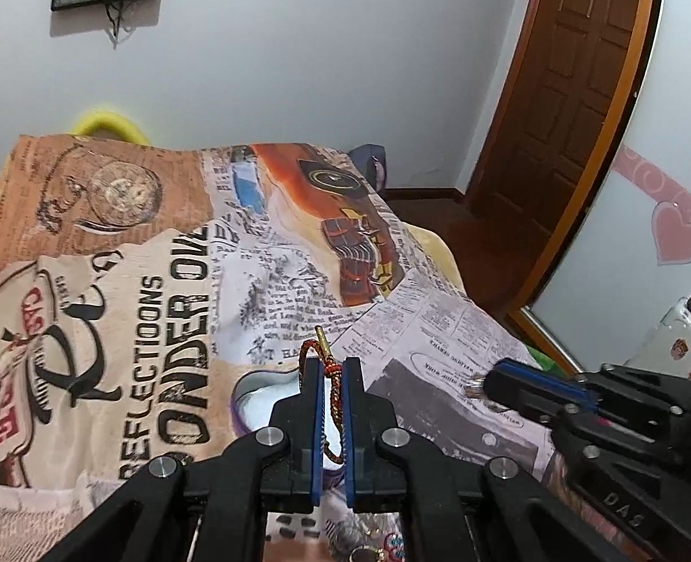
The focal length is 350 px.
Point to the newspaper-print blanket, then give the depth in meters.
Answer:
(108, 313), 0.256 meters

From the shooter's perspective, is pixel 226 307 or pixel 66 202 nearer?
pixel 226 307

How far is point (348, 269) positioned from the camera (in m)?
0.431

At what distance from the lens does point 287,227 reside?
54.8 centimetres

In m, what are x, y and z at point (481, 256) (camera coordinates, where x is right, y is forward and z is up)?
(0.748, 1.805, 0.132)

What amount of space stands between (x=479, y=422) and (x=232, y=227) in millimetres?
376

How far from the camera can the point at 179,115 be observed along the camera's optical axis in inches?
44.00

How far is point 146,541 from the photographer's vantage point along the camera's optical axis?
41 mm

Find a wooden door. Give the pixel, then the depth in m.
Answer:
(578, 87), 1.314 m

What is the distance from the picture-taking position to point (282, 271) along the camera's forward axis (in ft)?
1.250

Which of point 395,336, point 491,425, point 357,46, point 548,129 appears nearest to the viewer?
point 491,425

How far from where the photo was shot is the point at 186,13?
2.821 feet

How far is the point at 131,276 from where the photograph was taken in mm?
296

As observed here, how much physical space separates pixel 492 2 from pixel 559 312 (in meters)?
1.708

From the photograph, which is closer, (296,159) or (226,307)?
(226,307)

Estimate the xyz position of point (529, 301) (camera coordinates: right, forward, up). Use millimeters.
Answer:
(744, 1267, -81)

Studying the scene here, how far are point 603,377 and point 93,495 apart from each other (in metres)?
0.298

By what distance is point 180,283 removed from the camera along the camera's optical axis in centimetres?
31.7

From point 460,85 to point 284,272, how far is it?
186.4 cm
